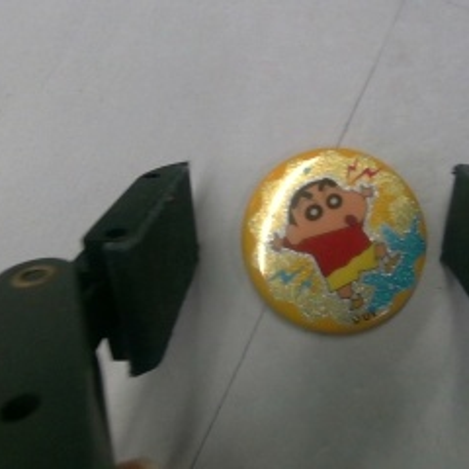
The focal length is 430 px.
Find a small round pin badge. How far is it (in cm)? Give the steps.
Position in the image: (335, 225)
Opposite edges: (334, 149), (334, 333)
Size in the image = 333 - 149 = 184 px
True size ≈ 4.4 cm
Distance from the camera = focal length * true size / size in the image = 430 * 4.4 / 184 = 10.3 cm
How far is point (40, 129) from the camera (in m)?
0.11
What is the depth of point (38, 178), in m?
0.11
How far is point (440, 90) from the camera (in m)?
0.11
